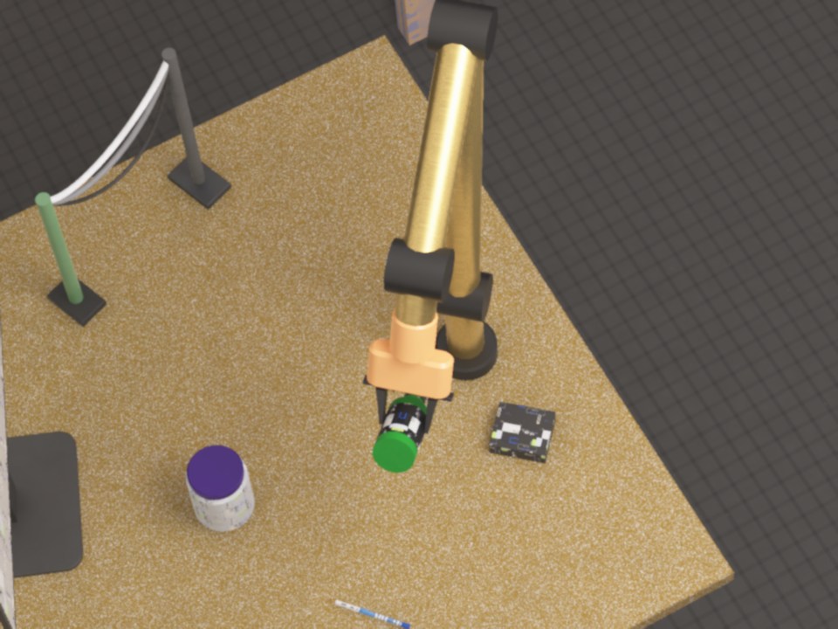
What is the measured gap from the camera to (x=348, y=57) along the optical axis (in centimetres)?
455.7

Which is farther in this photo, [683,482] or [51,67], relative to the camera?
[51,67]

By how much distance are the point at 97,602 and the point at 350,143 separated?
2.701 feet

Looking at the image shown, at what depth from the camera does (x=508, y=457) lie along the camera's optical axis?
422.4 cm

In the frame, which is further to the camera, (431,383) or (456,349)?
(456,349)

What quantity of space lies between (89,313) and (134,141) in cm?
122.5

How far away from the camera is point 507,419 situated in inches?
166.20

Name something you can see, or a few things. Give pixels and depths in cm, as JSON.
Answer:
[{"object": "bottle", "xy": [401, 433], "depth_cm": 381.9}, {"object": "box", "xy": [522, 432], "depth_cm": 421.1}]

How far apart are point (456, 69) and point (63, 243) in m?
0.792

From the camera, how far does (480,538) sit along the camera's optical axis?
164.09 inches

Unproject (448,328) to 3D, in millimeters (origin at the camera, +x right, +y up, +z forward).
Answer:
(42, -21, 4205)

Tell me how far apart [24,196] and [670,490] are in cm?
177.1

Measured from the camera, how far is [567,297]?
17.489 feet

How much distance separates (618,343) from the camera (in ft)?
17.327

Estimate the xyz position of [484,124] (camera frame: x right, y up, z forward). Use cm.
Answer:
(12.4, 35.7, 551.1)

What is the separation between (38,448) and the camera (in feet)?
13.979

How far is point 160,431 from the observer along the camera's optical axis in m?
4.274

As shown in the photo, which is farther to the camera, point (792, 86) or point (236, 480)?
point (792, 86)
